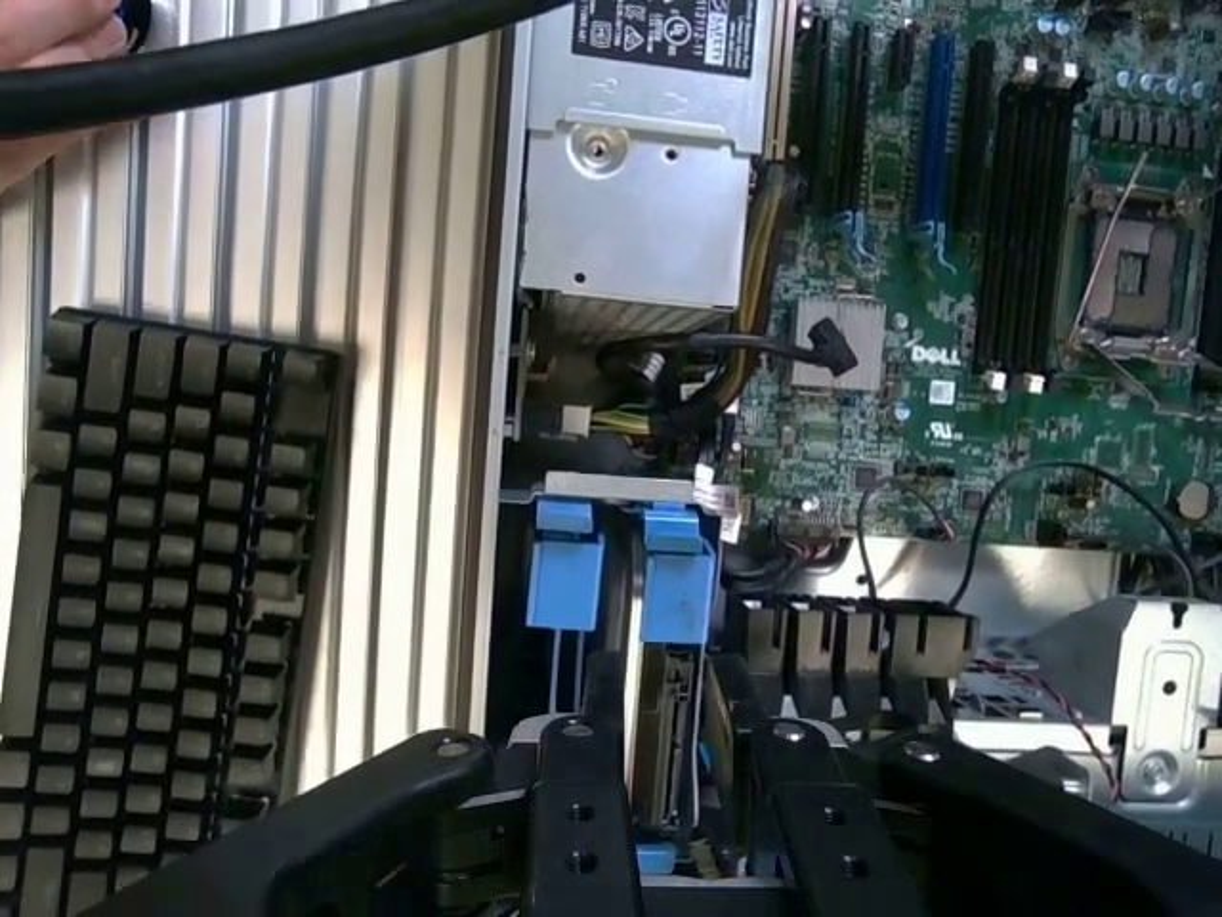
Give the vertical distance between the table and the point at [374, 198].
0.0 centimetres
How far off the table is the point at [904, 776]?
28.1 centimetres
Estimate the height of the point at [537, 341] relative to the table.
13.2 centimetres
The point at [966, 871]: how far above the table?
28.8 centimetres
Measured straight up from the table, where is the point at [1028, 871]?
29.5 centimetres
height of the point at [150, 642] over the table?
3.1 centimetres
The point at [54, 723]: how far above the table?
3.0 centimetres
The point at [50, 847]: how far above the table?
3.0 centimetres
